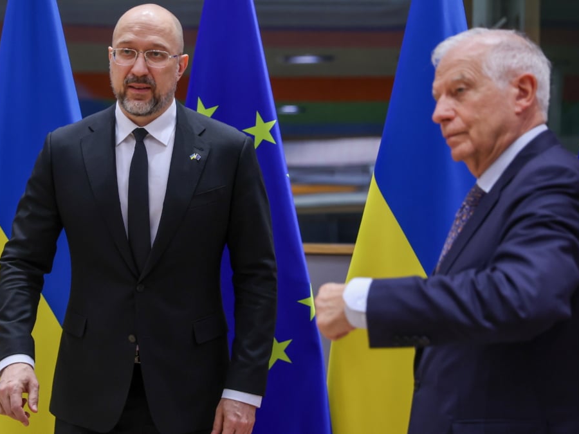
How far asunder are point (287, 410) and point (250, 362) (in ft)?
3.69

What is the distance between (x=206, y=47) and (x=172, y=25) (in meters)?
1.00

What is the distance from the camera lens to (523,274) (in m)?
2.11

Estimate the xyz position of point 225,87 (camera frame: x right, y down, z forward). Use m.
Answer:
(-0.21, -0.42, 4.77)

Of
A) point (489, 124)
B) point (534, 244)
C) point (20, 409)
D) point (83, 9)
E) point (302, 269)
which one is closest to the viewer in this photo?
point (534, 244)

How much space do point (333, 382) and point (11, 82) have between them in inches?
56.6

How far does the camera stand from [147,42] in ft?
12.3

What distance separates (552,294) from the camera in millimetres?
2111

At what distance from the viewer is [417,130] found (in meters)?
4.76

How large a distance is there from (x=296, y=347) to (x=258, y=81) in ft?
2.80

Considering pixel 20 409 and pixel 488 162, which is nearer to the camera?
pixel 488 162

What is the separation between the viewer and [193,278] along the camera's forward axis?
3542mm

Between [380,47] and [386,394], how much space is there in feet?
10.7

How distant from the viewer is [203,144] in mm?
3716

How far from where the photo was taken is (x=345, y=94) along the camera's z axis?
7.62 metres

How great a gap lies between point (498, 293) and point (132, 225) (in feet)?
5.02

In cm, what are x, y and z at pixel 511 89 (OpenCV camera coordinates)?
(39, -22, 259)

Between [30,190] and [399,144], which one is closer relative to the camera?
[30,190]

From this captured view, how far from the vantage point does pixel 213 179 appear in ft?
12.0

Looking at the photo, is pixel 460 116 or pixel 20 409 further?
pixel 20 409

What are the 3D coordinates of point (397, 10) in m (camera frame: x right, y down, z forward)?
(0.55, -1.06, 7.62)

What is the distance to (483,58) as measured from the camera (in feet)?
8.50

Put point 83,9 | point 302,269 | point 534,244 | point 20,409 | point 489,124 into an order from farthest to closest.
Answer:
1. point 83,9
2. point 302,269
3. point 20,409
4. point 489,124
5. point 534,244
